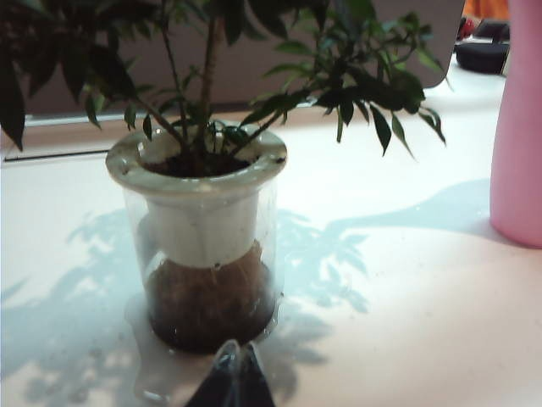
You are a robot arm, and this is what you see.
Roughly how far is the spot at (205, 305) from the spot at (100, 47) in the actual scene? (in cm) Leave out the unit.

16.9

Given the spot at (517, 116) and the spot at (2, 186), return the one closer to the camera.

spot at (517, 116)

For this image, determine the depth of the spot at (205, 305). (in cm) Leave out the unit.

26.0

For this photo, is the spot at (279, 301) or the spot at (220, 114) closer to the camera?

spot at (279, 301)

